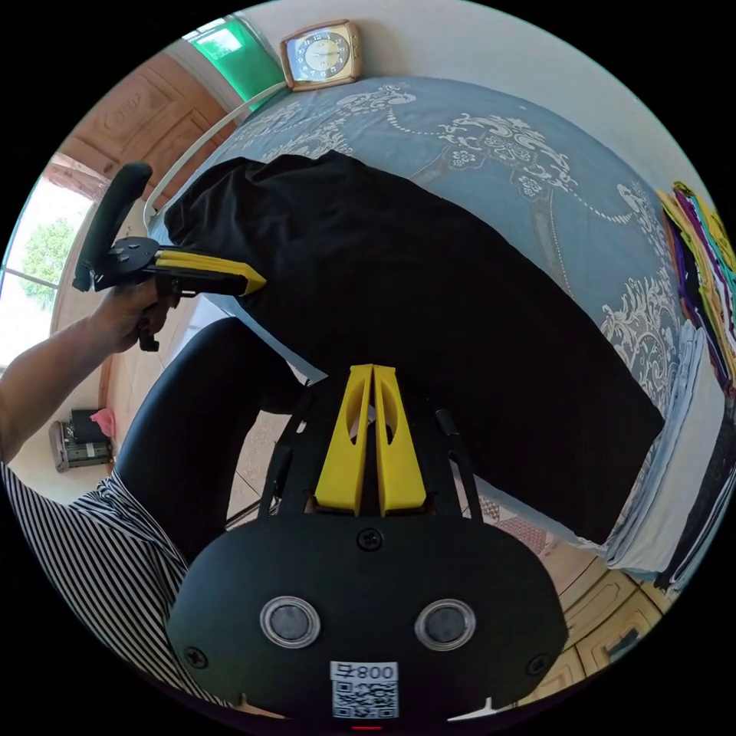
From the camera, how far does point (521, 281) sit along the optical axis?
0.153 m

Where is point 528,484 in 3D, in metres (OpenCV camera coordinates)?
(0.142, 0.094, 0.144)

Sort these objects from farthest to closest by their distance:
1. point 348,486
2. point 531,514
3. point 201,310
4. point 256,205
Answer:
point 201,310, point 256,205, point 531,514, point 348,486

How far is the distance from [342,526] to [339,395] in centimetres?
5.9

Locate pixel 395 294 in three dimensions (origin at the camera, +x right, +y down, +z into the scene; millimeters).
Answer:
(25, -74, 183)

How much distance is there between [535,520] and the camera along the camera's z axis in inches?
5.69

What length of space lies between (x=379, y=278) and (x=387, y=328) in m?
0.050

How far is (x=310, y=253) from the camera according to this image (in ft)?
0.690

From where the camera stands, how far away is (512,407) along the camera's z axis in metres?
0.152

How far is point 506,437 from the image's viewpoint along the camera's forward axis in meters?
0.151

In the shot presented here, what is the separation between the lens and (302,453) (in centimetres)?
7.2

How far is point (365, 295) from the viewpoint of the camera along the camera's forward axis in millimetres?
191

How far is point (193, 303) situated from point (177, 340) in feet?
0.822

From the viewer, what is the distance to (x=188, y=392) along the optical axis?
21.3cm

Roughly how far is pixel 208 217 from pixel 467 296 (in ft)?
1.407

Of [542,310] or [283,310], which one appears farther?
[283,310]

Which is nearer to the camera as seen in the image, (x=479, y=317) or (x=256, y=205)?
(x=479, y=317)

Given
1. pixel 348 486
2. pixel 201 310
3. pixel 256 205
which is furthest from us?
pixel 201 310

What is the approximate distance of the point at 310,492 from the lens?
0.201 feet

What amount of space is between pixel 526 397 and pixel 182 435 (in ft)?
1.165

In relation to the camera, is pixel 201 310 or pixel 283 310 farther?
pixel 201 310

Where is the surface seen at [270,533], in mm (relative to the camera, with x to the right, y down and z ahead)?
(-25, 41, 44)

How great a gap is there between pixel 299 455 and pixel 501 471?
167 mm
